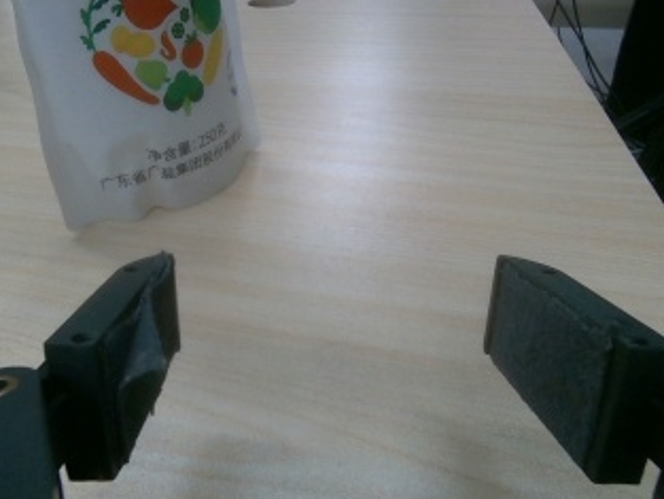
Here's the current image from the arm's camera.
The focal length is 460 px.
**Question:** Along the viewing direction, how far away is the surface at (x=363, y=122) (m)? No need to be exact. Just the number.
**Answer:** 0.25

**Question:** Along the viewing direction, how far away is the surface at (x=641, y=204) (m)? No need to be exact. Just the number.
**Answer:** 0.19

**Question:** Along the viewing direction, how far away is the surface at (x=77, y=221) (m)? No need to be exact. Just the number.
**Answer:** 0.17

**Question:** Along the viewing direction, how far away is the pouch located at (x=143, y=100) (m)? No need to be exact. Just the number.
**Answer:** 0.15

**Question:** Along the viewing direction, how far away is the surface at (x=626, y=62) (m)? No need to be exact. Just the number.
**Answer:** 1.22

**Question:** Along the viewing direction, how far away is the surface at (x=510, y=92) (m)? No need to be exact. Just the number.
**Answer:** 0.28

